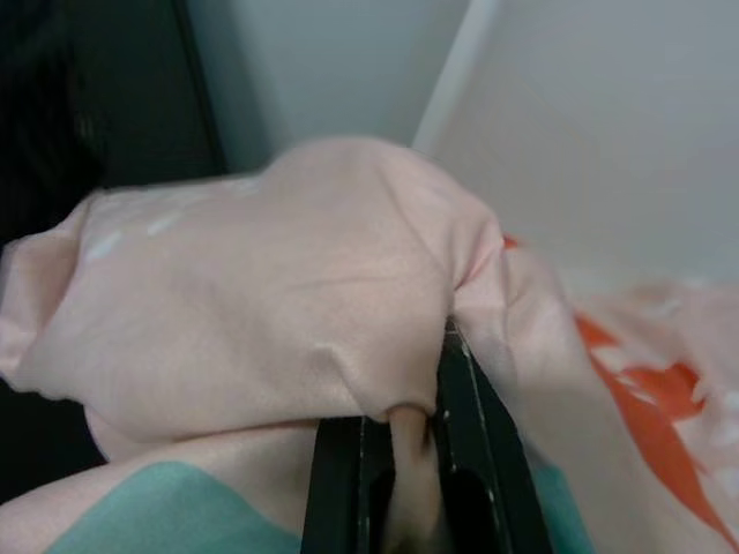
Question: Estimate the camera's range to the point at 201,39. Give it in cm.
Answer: Approximately 55.4 cm.

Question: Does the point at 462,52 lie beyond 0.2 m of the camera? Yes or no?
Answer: Yes.

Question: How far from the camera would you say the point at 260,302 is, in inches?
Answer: Approximately 3.3 in.

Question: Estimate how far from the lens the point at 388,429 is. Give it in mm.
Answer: Approximately 73 mm.

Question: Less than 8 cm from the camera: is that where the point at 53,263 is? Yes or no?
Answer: No.

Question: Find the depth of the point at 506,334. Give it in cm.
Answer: Approximately 10.6 cm.

